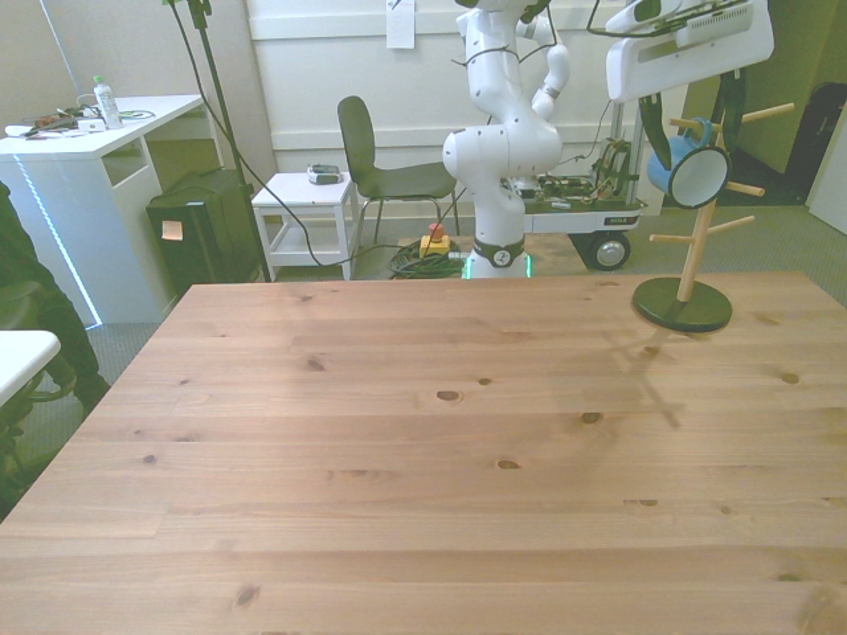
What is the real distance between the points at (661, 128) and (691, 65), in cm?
7.8
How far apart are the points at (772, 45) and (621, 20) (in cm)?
19.3
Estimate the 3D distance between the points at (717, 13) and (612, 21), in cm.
12.2
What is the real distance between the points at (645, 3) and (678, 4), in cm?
3.7
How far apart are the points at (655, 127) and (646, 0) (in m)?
0.145
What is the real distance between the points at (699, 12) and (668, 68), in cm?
6.3
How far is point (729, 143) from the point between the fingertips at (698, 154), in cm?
4.0
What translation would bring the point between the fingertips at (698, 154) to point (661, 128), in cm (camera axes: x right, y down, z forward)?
-5.9, -2.5, -2.2
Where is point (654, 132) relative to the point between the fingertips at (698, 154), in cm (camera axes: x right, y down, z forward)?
-6.4, -2.3, -1.4
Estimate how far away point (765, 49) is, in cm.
63.8
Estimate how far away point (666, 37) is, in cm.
63.3
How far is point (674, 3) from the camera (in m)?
0.602
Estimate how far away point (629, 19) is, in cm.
61.1
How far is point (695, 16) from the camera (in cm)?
61.4
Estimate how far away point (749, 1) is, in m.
0.622
